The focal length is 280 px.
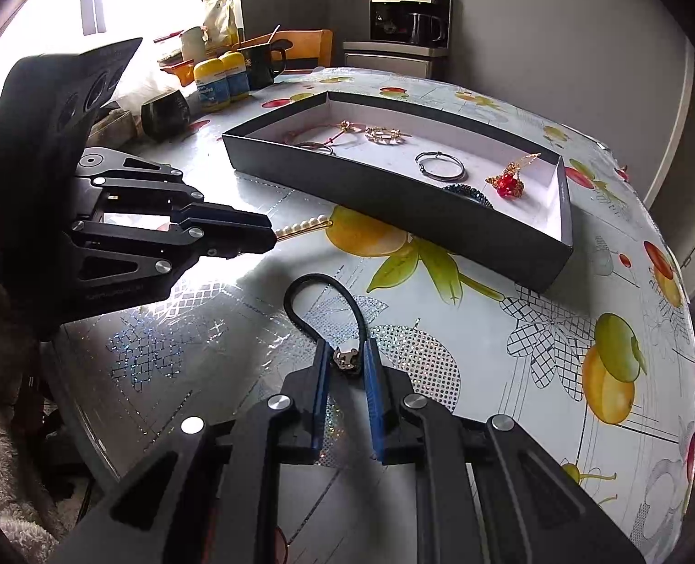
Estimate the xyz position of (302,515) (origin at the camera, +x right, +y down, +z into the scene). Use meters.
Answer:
(-0.018, 0.094, 0.083)

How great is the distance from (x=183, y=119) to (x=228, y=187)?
0.273 meters

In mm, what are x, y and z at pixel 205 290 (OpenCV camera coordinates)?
(-87, 5, 158)

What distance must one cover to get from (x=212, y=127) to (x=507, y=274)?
44.6 cm

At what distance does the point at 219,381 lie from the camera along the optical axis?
4.79 inches

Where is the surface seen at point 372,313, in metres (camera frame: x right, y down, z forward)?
(0.013, 0.016, 0.146)

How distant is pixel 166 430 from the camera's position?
103mm

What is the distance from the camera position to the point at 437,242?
17.5 cm

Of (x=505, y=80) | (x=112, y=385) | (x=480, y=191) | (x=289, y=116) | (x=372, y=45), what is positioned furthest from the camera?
(x=505, y=80)

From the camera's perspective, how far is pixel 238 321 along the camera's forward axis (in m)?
0.144

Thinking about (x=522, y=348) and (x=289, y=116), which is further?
(x=289, y=116)

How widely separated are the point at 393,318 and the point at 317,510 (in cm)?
10.0

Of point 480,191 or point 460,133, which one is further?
point 460,133

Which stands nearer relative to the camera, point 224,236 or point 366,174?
point 224,236

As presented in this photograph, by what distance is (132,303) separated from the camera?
92 millimetres

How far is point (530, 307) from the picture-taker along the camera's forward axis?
144 millimetres

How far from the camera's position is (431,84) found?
508 millimetres

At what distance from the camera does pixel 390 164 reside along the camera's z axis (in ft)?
0.784

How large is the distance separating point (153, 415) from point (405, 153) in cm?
29.1

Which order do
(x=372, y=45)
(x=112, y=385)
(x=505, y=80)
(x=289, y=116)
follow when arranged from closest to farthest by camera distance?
1. (x=112, y=385)
2. (x=289, y=116)
3. (x=372, y=45)
4. (x=505, y=80)

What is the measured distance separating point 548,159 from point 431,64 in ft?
3.232

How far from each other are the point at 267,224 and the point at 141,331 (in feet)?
0.343

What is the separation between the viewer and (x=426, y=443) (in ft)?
0.199
